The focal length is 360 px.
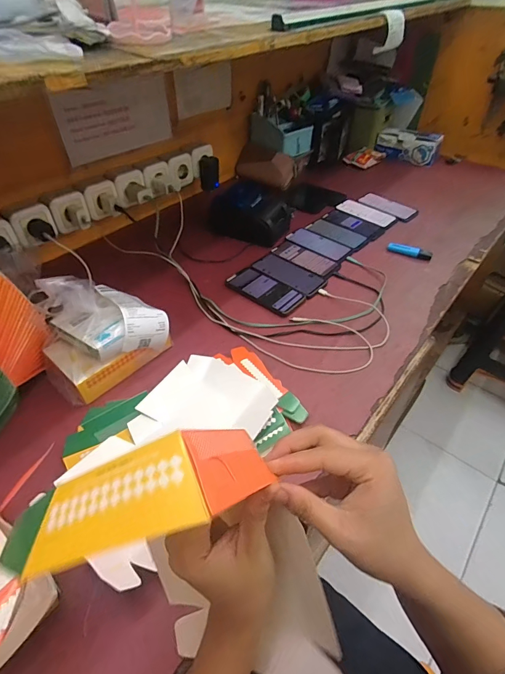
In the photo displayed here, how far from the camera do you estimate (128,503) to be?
0.593 feet

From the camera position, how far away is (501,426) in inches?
59.85

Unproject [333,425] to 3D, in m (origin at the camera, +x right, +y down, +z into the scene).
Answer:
(0.125, 0.136, 0.560)

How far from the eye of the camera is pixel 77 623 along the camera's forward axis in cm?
40.0

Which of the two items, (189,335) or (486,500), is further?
(486,500)

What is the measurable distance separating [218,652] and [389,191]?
1258mm

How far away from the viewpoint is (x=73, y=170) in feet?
2.795

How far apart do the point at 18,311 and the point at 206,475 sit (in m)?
0.498

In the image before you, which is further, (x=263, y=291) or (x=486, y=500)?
(x=486, y=500)

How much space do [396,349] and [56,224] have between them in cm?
77.2

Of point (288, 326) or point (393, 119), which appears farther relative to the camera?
point (393, 119)

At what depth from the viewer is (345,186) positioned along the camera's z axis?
4.129 ft

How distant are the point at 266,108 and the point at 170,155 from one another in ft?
1.316

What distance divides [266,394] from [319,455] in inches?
12.34

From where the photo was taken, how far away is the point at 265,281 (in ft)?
2.644

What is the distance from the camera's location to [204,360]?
599 mm

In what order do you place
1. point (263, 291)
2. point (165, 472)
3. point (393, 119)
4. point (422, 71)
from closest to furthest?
point (165, 472) < point (263, 291) < point (422, 71) < point (393, 119)

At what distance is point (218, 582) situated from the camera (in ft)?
0.741

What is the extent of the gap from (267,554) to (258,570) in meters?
0.011

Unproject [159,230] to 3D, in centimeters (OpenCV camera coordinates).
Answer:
(-22.7, -26.0, 88.4)

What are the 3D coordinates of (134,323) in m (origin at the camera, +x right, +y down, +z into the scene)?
(-0.188, -0.022, 0.580)

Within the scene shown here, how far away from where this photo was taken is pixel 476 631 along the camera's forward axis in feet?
0.831

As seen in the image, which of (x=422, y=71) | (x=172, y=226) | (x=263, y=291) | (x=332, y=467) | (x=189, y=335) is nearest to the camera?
(x=332, y=467)
